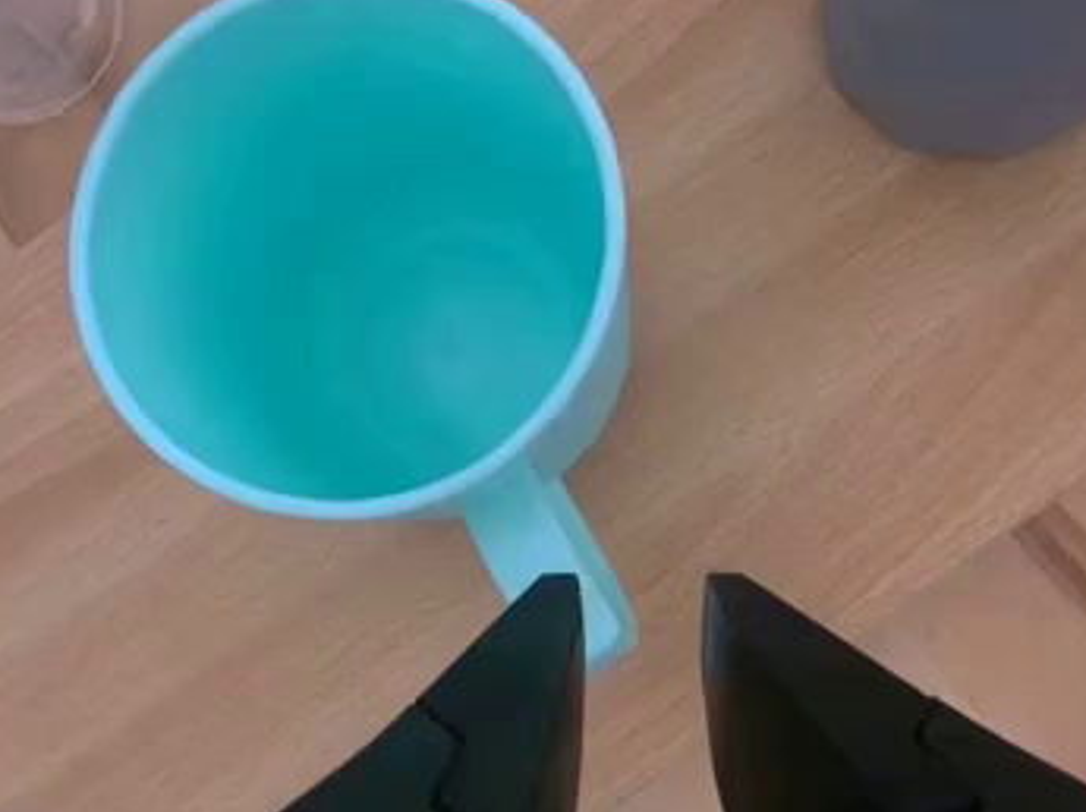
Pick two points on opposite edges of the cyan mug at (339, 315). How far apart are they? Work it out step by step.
Real span ≈ 8.1 cm
Opposite edges: (81, 321), (626, 309)
Span in pixels = sqrt((626 - 81)^2 + (321 - 309)^2) = 545 px
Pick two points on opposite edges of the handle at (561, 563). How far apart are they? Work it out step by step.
Real span ≈ 1.6 cm
Opposite edges: (506, 595), (596, 544)
Span in pixels = sqrt((596 - 506)^2 + (595 - 544)^2) = 103 px
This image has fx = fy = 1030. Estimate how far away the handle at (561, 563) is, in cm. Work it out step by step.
Distance from the camera = focal length * real span / span in pixels = 1030 * 1.6 / 103 = 16.0 cm
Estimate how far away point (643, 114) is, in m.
0.241
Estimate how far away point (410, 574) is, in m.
0.237
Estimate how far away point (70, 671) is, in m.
0.243
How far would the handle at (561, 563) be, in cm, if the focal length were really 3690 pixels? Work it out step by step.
Distance from the camera = focal length * real span / span in pixels = 3690 * 1.6 / 103 = 57.3 cm
